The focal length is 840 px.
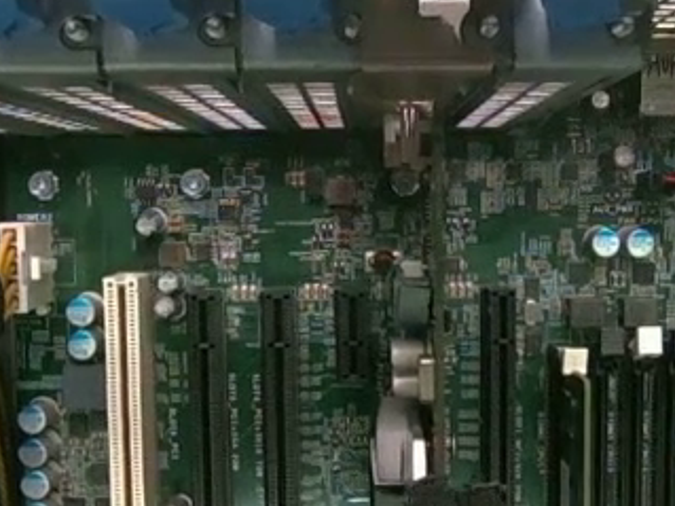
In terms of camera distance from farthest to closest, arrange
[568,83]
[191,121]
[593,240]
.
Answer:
1. [593,240]
2. [191,121]
3. [568,83]

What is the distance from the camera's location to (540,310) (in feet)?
0.765

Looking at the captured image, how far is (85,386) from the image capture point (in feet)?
0.771

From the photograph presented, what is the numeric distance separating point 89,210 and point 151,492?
0.260 feet

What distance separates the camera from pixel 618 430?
9.11 inches

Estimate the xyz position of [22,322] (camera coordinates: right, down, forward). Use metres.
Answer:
(-0.087, 0.019, 0.238)

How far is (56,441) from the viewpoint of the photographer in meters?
0.239

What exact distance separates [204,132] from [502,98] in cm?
9.4

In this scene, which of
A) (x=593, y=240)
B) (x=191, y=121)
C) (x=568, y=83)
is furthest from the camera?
(x=593, y=240)

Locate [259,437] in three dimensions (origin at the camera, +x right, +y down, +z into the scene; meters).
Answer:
(-0.022, 0.052, 0.237)

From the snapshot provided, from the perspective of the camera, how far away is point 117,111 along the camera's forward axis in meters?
0.178

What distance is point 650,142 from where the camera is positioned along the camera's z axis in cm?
22.9

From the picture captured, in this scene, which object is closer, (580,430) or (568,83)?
(568,83)

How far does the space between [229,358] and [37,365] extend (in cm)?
5.4

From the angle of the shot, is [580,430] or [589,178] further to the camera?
[589,178]

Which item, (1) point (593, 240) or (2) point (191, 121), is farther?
(1) point (593, 240)

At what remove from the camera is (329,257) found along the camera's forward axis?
235mm

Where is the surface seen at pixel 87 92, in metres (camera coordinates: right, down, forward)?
(-0.043, -0.028, 0.148)

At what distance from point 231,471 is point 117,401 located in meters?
0.038

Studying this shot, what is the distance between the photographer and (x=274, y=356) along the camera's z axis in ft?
0.771

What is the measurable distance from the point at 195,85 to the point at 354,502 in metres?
0.142

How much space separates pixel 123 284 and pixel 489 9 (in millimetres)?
137

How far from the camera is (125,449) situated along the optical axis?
0.228 metres
